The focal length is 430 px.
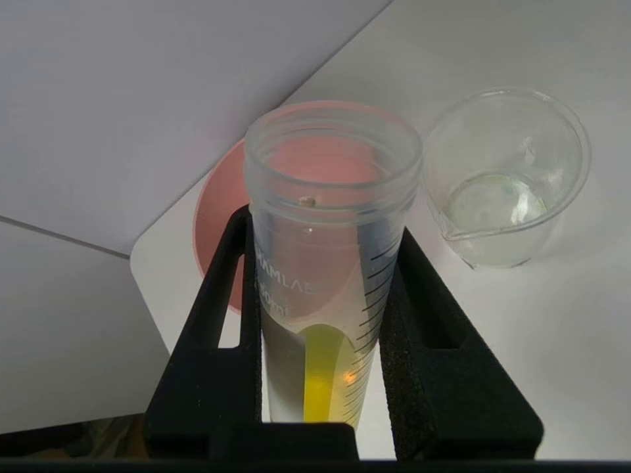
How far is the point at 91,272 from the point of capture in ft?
1.41

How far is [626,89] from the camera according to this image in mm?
319

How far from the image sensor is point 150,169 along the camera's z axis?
374 millimetres

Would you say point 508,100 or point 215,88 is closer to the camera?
point 508,100

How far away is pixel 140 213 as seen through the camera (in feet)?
1.34

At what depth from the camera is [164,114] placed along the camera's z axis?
340 millimetres

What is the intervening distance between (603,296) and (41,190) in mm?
414

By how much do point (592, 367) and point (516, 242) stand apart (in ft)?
0.30

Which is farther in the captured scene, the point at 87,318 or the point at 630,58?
the point at 87,318

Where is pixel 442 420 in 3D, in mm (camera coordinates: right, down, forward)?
(19, 28, 66)

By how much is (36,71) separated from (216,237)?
0.544ft

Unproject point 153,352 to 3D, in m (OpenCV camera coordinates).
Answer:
(-0.267, 0.190, 0.673)

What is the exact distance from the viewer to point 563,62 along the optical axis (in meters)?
0.34

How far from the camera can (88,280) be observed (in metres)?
0.44

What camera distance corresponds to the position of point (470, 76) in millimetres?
359

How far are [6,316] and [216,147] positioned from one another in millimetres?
276

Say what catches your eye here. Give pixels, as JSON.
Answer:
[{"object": "beaker", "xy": [507, 177]}, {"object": "pink bowl", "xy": [218, 217]}]
